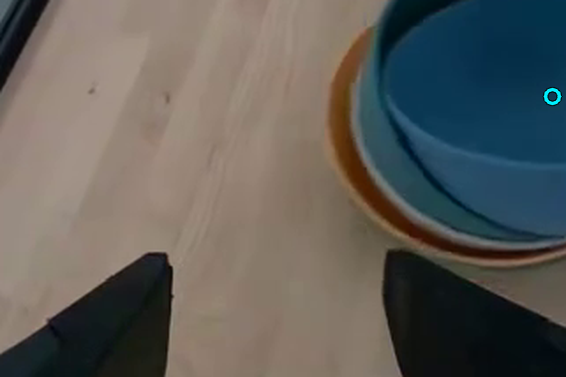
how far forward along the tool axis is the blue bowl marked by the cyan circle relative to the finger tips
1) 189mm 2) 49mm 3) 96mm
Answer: 1
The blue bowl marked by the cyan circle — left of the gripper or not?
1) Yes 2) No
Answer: 2
